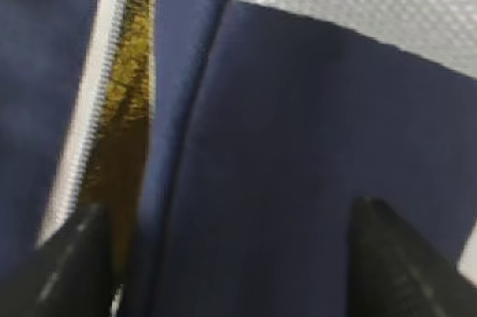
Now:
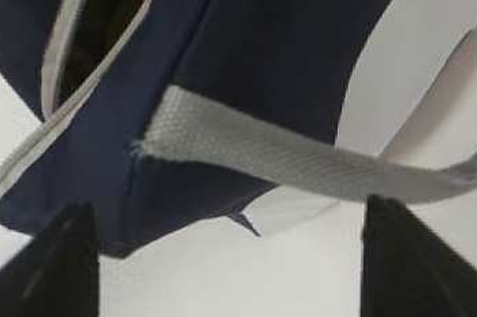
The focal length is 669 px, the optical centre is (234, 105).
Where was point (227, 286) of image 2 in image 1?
out of view
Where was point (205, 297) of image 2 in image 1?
out of view
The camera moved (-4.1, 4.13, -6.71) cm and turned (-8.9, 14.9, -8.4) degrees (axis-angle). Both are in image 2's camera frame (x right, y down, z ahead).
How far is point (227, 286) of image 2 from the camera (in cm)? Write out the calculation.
In image 1: out of view, so can't triangulate
Depth by eye ≈ 37.3 cm
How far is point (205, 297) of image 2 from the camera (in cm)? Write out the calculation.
In image 1: out of view, so can't triangulate
Depth by eye ≈ 37.5 cm
